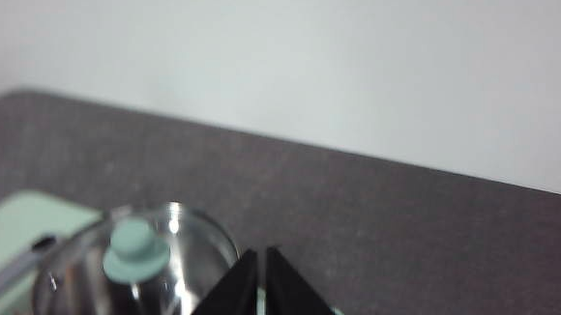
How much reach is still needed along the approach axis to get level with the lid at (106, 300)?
Around 201 mm to go.
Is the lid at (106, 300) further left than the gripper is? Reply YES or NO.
YES
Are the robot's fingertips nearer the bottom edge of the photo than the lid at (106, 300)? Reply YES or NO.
NO.
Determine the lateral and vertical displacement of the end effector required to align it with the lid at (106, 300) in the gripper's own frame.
It's 130 mm left and 176 mm down.
